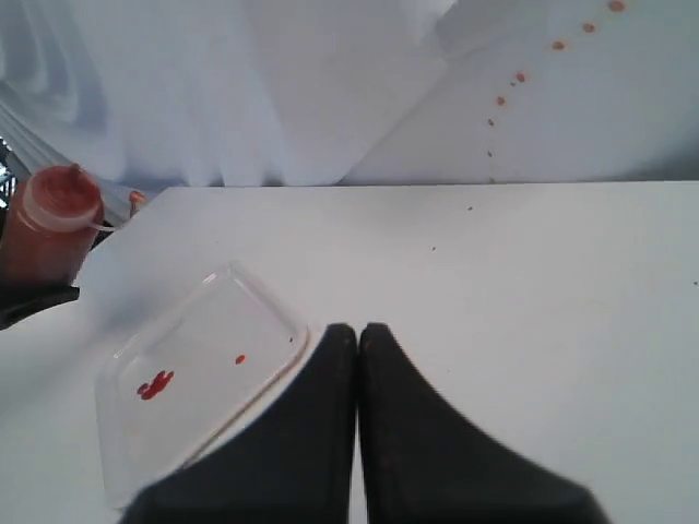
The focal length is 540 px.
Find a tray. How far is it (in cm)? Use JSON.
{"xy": [269, 382], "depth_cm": 43.3}
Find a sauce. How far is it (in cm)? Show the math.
Position in the image: (153, 384)
Opposite edges: (140, 397), (172, 371)
Size in pixels = √((172 - 140)² + (397 - 371)²) = 41 px
True size ≈ 3.9 cm
Distance = focal length × true size / size in pixels = 540 × 3.9 / 41 = 51.4 cm
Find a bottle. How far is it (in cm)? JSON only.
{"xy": [48, 230], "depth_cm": 48.7}
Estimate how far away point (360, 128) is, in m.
0.56
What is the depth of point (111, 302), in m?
0.80
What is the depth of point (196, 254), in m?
0.77
